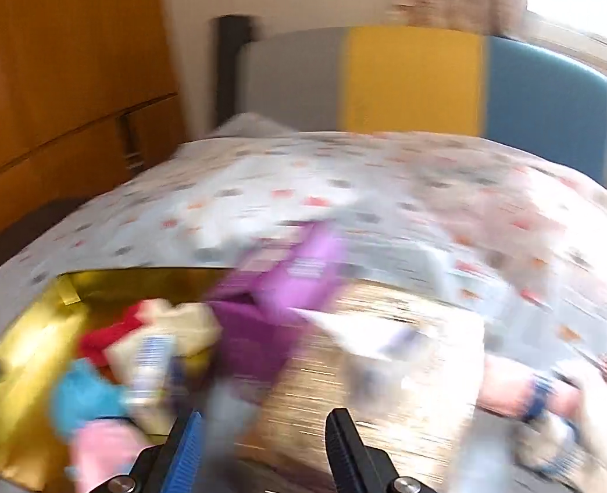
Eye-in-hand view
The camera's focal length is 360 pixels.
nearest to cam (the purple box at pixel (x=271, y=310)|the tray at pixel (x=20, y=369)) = purple box
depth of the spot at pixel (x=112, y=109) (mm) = 1225
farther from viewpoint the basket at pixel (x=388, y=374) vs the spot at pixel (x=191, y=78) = spot at pixel (x=191, y=78)
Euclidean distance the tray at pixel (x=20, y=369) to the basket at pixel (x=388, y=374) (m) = 0.439
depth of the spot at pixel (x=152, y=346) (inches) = 10.9
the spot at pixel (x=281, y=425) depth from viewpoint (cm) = 17.2
